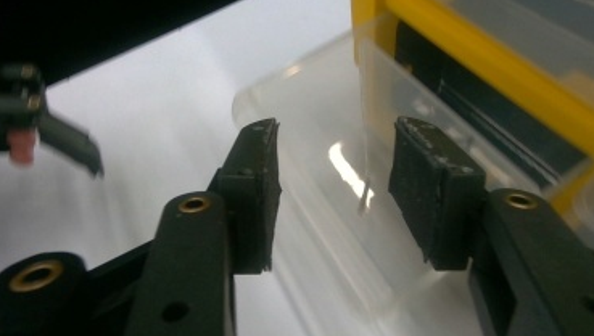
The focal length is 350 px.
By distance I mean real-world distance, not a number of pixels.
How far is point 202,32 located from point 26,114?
221 mm

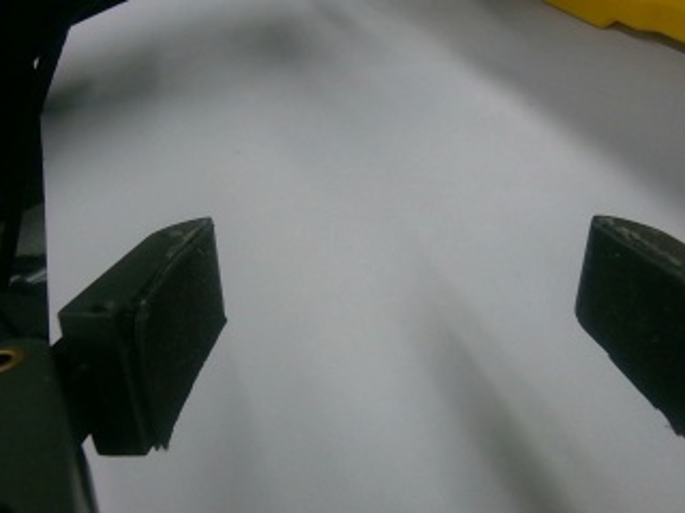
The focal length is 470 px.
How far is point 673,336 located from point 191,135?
283 mm

